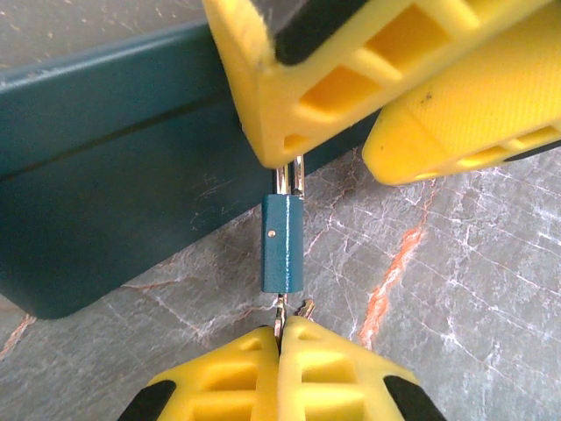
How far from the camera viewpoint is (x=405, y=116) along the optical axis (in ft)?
0.281

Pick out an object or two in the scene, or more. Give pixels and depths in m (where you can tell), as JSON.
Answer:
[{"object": "key", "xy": [281, 309], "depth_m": 0.089}, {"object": "silvery shackle", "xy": [290, 178]}, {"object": "dark blue tin", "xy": [113, 175], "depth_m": 0.076}]

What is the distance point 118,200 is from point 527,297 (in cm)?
13.7

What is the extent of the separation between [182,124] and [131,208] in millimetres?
26

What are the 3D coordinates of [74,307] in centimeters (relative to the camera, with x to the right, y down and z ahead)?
(-6.0, 2.8, 10.1)

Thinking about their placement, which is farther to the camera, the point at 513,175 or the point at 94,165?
the point at 513,175

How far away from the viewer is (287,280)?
8.4cm

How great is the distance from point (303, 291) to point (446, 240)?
62 millimetres

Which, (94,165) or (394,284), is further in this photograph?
(394,284)

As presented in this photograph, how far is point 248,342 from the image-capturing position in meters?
0.080

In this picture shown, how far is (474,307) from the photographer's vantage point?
0.385 feet

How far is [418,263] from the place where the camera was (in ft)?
0.411

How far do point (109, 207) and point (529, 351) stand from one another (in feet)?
0.436

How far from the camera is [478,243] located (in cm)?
13.3

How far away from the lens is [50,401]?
3.54 inches

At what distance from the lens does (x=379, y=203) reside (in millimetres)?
141

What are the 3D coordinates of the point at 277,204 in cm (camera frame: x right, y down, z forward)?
(0.0, -0.2, 8.5)
